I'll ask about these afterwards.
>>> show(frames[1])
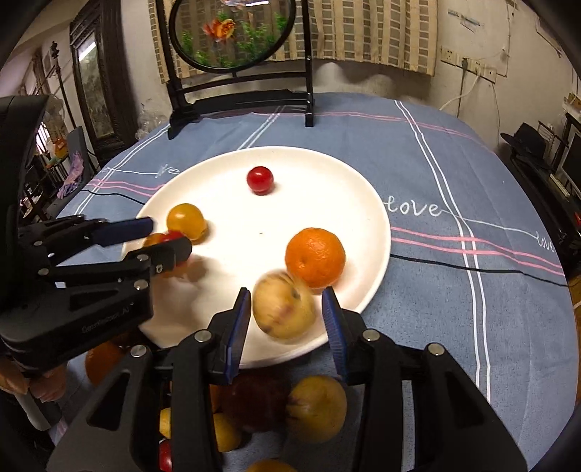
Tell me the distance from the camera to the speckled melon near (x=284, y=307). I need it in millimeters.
105
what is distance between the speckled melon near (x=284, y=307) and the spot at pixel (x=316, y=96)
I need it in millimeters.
628
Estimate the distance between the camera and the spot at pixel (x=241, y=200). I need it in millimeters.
252
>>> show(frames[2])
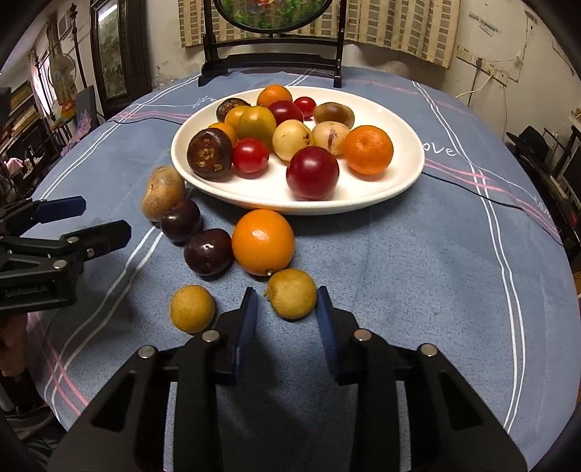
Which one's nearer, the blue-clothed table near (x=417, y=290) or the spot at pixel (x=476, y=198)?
blue-clothed table near (x=417, y=290)
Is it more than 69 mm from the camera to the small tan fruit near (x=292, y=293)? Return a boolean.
True
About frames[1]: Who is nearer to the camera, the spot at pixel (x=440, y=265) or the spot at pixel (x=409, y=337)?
spot at pixel (x=409, y=337)
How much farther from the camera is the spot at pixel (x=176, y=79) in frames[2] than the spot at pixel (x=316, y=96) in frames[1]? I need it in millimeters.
568
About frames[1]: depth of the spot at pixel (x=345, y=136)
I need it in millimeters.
352
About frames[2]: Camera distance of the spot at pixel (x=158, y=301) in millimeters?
126
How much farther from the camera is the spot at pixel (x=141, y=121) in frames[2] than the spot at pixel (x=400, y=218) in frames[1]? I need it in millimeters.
84
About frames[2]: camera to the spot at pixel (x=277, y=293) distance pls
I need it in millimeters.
111
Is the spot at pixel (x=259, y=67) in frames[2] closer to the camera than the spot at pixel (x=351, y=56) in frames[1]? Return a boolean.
True
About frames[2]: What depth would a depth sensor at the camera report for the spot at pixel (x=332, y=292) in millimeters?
130
